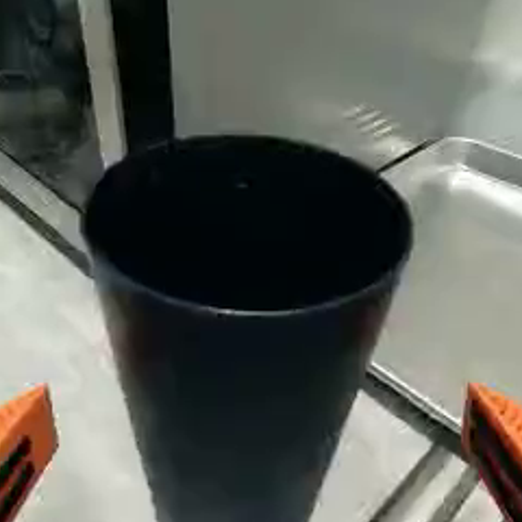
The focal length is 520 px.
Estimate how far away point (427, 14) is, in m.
0.366
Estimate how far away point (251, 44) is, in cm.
25.1
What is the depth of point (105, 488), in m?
0.253
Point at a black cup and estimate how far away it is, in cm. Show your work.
Pixel: (246, 255)
Opposite edges: (151, 491), (280, 139)
Size in the image = √((280 - 151)² + (491 - 139)²) = 375 px
Physical size ≈ 12.6 cm
Depth = focal length · physical size / size in the image = 520 · 12.6 / 375 = 17.5 cm
